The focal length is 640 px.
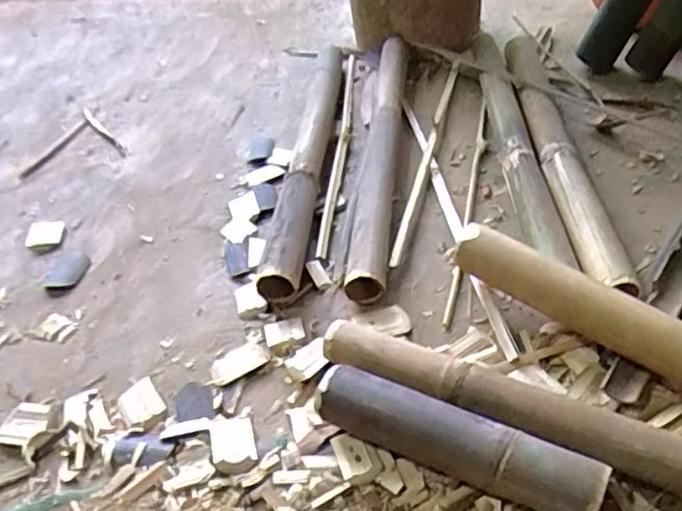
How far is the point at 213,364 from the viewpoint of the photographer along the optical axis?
722mm

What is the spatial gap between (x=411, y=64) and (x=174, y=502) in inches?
34.01

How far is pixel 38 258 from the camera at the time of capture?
2.973ft

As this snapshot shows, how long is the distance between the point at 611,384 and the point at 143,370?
19.78 inches

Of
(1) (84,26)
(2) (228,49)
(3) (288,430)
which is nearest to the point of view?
(3) (288,430)

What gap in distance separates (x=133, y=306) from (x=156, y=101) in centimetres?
54.7

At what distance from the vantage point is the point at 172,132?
1137 millimetres

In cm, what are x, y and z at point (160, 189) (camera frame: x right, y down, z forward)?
(-27.3, -10.0, 99.9)

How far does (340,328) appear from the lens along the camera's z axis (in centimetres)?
66.2

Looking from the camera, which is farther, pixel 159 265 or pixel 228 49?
pixel 228 49

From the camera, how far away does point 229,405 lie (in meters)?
0.67

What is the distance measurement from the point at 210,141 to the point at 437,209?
1.425 ft

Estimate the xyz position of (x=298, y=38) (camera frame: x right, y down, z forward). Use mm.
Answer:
(-87, -445, 1328)

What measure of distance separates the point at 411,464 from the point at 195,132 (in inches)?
29.54

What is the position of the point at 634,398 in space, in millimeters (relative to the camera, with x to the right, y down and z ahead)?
(280, 137, 594)

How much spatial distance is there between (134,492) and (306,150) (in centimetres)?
51.7

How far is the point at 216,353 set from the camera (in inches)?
28.90

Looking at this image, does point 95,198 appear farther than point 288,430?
Yes

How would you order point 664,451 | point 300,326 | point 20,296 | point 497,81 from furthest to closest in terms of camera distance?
1. point 497,81
2. point 20,296
3. point 300,326
4. point 664,451

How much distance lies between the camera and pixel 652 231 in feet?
2.61

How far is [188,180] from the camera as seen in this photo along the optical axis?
1006 mm

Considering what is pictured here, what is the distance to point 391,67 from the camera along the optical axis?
3.686 feet
